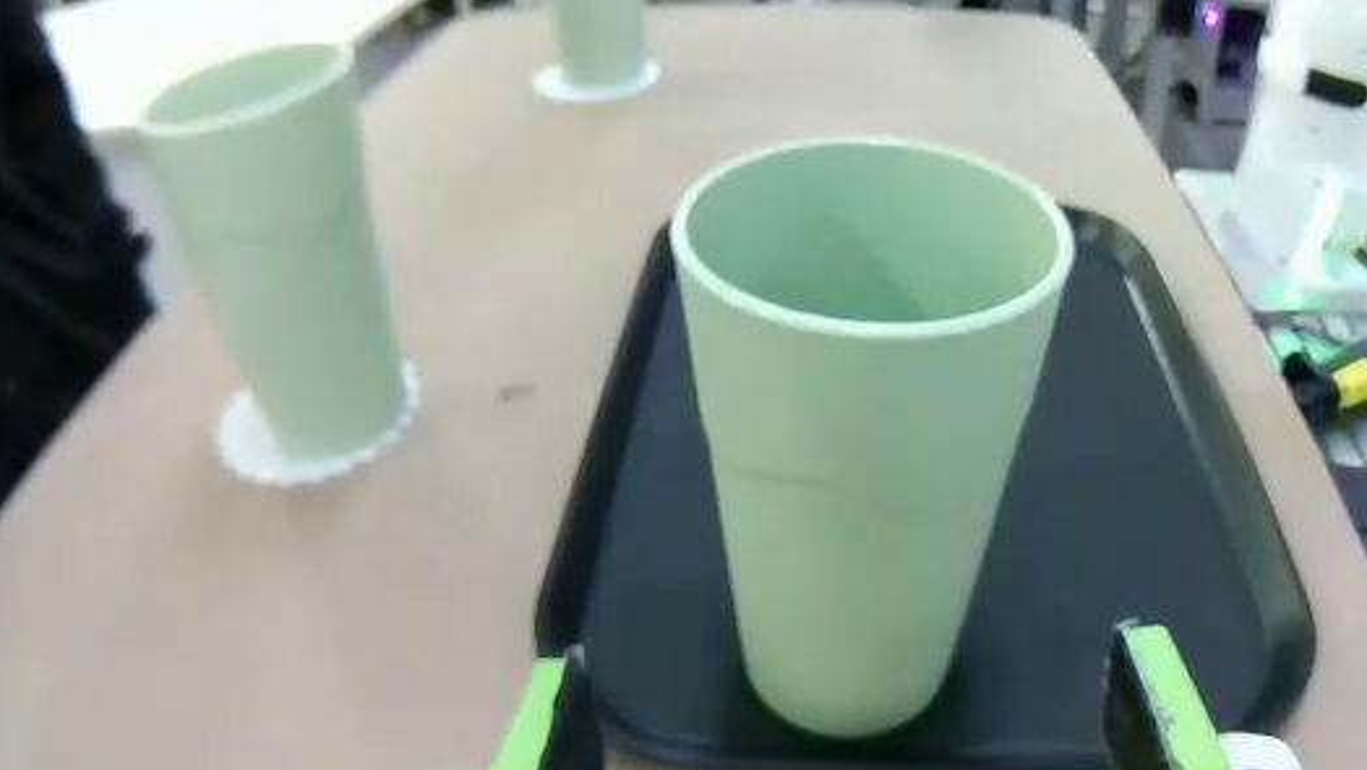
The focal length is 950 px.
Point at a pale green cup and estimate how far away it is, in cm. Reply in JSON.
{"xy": [251, 144], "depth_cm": 27.4}
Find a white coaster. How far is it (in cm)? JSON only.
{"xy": [246, 445], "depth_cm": 37.7}
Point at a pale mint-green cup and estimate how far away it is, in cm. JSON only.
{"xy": [872, 283], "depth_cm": 25.1}
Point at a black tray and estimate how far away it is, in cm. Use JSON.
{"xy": [1138, 515], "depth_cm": 34.4}
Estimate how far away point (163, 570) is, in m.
0.316
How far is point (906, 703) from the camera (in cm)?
26.4
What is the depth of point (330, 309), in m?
0.331
